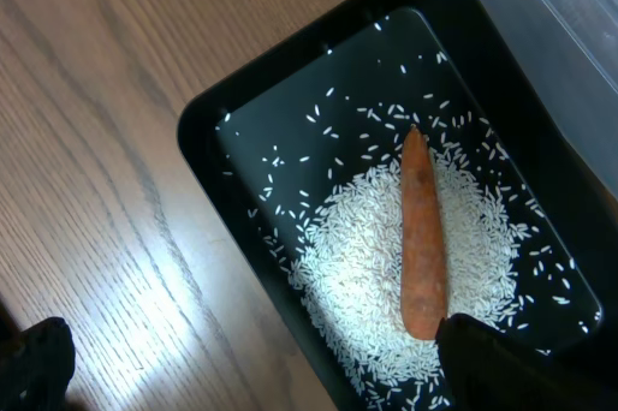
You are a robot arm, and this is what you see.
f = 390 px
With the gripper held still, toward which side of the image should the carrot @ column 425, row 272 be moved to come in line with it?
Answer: left
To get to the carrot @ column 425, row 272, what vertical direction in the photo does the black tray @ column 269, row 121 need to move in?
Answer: down
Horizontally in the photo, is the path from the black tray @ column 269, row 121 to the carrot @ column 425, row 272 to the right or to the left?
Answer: right
